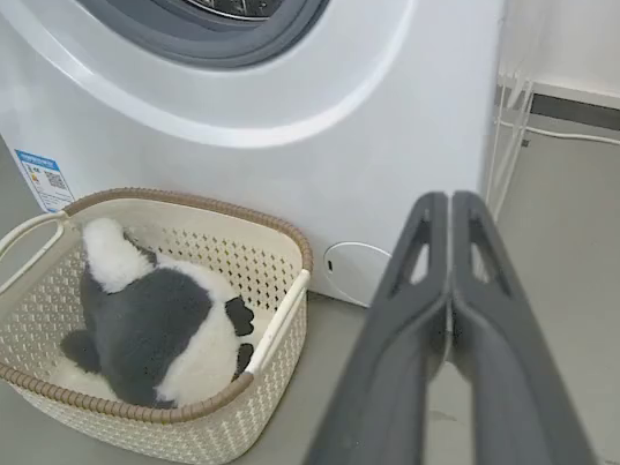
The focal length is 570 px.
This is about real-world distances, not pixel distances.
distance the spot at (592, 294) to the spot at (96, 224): 606 mm.
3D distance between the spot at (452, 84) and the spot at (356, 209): 190 mm.
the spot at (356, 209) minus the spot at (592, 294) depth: -122 mm.
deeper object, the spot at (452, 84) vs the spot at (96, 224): The spot at (96, 224).
